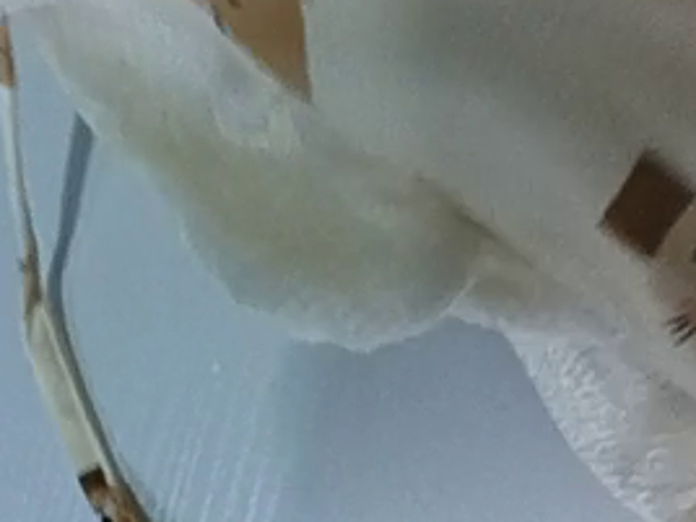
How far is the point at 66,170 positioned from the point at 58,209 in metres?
0.012

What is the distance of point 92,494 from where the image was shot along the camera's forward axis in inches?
9.46

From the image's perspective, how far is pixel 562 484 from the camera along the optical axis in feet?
0.712

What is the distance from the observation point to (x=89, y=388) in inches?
9.63

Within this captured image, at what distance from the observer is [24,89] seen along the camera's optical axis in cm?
26.2

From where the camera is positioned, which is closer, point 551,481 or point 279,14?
point 279,14

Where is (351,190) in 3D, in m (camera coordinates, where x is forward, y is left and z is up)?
(0.116, -0.001, 0.009)

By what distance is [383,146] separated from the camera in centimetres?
10.6

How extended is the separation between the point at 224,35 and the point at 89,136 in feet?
0.525

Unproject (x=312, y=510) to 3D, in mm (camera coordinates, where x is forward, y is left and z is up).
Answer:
(228, 8, -65)

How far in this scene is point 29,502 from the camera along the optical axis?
24.4 cm

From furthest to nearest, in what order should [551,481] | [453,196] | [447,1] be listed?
[551,481]
[453,196]
[447,1]

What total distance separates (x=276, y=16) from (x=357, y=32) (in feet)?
0.035

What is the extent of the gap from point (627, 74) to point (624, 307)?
0.086 feet

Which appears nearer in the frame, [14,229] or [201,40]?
[201,40]

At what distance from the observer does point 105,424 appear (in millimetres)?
242

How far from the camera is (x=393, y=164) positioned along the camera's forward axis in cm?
10.8

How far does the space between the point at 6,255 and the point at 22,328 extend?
0.076ft

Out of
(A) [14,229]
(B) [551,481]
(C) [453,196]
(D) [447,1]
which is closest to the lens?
(D) [447,1]

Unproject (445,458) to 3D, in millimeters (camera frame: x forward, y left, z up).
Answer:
(224, -25, -50)

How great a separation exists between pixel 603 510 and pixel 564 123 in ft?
0.508

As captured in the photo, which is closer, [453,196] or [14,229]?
[453,196]

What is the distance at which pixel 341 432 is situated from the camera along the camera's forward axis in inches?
9.04
